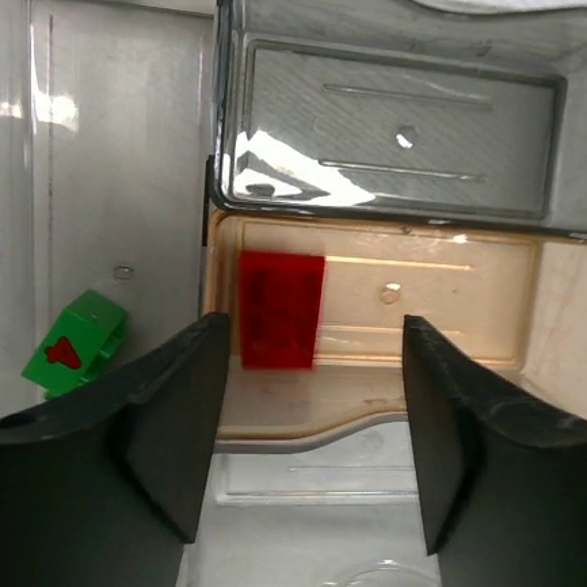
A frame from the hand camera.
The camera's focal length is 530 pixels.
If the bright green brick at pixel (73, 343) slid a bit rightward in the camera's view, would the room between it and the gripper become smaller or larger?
smaller

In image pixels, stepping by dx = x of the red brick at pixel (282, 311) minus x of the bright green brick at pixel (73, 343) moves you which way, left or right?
right

